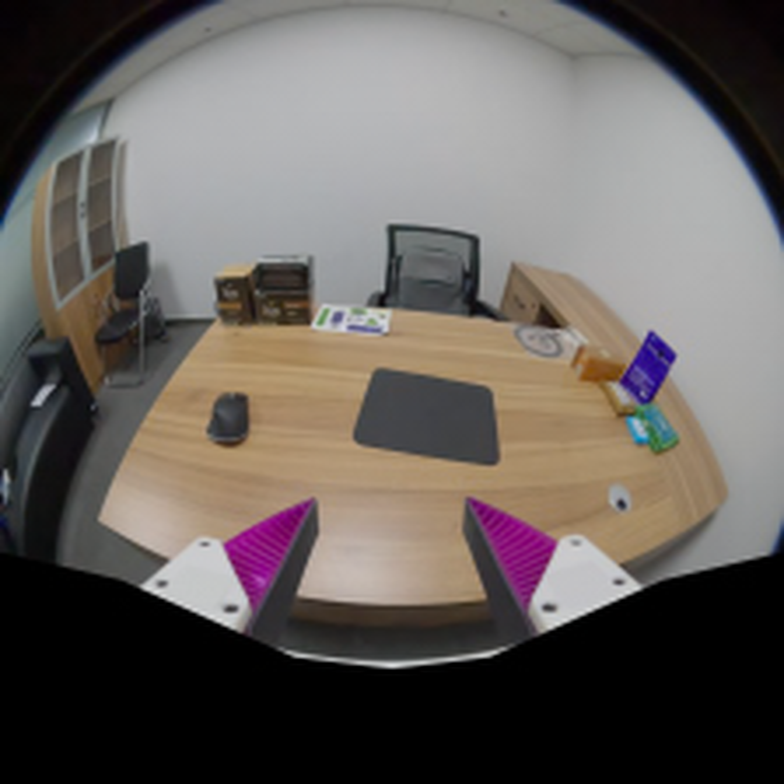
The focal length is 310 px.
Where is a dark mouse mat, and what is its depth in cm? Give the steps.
Pixel: (425, 414)
Endpoints: (362, 405), (496, 427)
Span in pixels = √((496 − 362)² + (427 − 405)²) = 136 px
Actual span ≈ 25.8 cm
Depth = focal length × actual span / span in pixels = 310 × 25.8 / 136 = 58.8 cm
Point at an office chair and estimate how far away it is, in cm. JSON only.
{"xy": [428, 267], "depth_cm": 115.5}
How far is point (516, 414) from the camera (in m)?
0.59
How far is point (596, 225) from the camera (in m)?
1.25
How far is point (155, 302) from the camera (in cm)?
170.1
